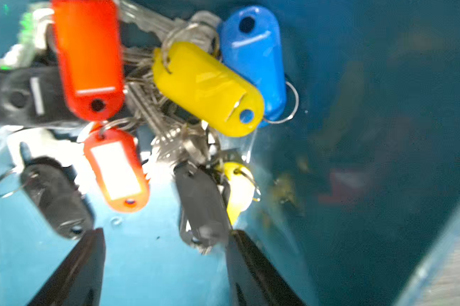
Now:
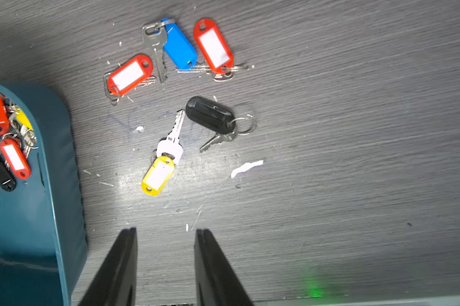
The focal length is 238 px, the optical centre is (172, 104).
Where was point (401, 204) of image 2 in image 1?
out of view
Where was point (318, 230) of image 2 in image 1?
out of view
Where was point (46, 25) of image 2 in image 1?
out of view
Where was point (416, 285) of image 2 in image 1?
out of view
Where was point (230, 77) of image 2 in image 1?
out of view
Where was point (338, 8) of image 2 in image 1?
out of view
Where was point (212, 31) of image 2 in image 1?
out of view
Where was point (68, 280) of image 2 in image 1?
out of view
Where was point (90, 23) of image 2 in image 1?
out of view
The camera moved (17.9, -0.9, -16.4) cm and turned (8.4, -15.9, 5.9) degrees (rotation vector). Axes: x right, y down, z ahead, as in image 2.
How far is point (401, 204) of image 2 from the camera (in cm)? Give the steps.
In image 1: out of view, so can't triangulate
Depth ~ 21.7 cm
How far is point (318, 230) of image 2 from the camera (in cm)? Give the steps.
In image 1: out of view, so can't triangulate
Depth ~ 23.6 cm
